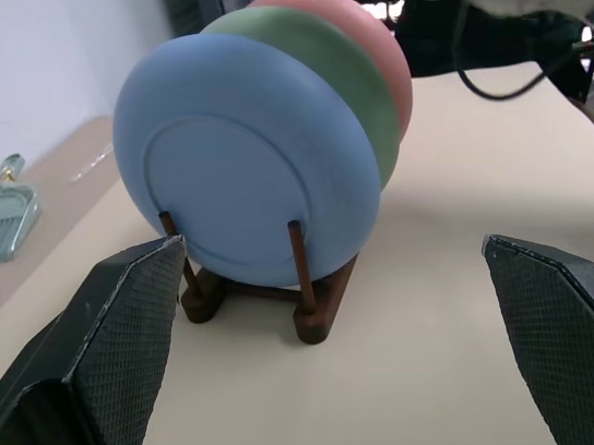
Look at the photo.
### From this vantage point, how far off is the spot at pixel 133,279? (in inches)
The depth of the spot at pixel 133,279 is 2.9 inches.

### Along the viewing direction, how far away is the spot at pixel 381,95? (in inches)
The range from the camera to the spot at pixel 381,95 is 11.5 inches.

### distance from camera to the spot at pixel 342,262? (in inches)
The depth of the spot at pixel 342,262 is 11.3 inches.

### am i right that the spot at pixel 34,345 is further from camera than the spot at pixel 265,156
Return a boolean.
false

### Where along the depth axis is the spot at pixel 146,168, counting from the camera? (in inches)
The camera is separated from the spot at pixel 146,168 by 10.9 inches.

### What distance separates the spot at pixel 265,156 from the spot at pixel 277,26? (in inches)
The 3D distance between the spot at pixel 265,156 and the spot at pixel 277,26 comes to 3.7 inches.

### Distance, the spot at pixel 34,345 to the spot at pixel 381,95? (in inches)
The spot at pixel 34,345 and the spot at pixel 381,95 are 10.6 inches apart.

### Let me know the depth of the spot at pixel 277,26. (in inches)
The spot at pixel 277,26 appears at a camera distance of 10.7 inches.

